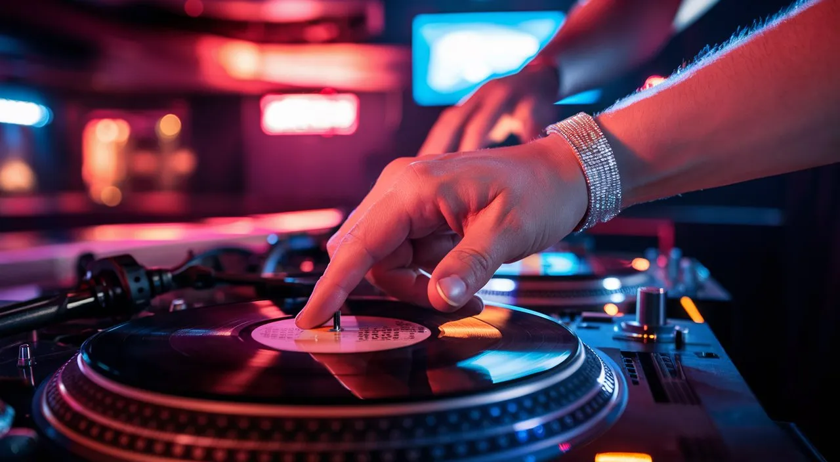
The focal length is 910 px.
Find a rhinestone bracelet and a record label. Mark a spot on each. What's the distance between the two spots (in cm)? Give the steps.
Rhinestone bracelet: at (593, 167), depth ~ 55.2 cm
Record label: at (345, 338), depth ~ 53.7 cm
Difference across the image ~ 18.1 cm
Depth difference = 55.2 - 53.7 = 1.5 cm
Distance = sqrt(difference across the image**2 + depth difference**2) = sqrt(18.1**2 + 1.5**2) = 18.2 cm
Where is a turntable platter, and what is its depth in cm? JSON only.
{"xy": [323, 353], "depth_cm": 49.4}
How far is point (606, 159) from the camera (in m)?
0.557
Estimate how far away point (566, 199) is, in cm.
54.1
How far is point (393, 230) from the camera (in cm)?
53.9
